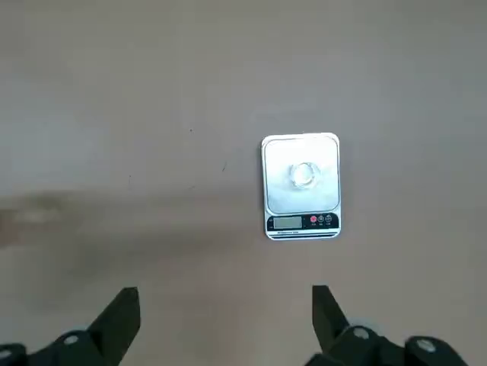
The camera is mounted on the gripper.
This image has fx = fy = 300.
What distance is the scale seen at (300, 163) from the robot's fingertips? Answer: 16.5 inches
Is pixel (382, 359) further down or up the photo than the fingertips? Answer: down
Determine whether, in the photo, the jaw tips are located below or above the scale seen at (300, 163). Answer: below
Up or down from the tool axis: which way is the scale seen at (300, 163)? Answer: up
